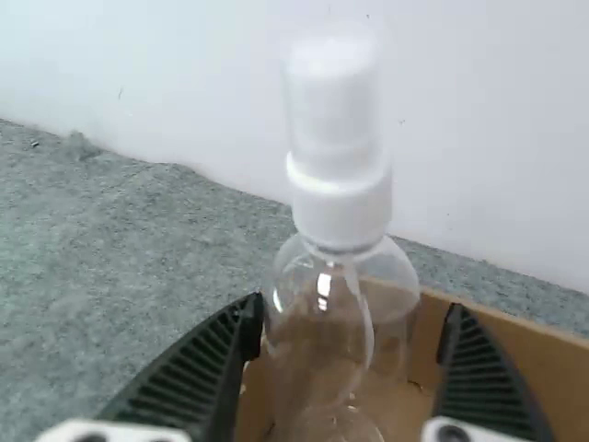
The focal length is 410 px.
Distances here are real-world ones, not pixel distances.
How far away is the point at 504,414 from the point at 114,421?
7.3 centimetres

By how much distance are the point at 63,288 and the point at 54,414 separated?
0.079 m

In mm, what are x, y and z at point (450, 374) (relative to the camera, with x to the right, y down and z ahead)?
(33, 34, 92)

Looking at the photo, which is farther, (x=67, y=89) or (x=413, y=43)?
(x=67, y=89)

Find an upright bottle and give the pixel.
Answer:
(322, 277)

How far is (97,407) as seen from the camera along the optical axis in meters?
0.179

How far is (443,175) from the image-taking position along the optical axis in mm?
259

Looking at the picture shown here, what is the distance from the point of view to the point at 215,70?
0.293 meters

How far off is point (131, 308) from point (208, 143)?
0.151 m

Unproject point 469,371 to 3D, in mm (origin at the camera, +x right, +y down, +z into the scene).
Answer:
(37, 33, 92)

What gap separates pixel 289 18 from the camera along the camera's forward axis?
253 mm

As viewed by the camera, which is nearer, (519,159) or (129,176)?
(519,159)

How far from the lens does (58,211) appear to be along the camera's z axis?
29.5cm

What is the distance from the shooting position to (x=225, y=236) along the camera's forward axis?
0.926 feet

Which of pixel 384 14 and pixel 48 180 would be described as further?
pixel 48 180

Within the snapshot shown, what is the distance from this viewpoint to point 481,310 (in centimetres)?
16.1

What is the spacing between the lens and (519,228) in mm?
254

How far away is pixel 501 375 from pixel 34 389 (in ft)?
0.626
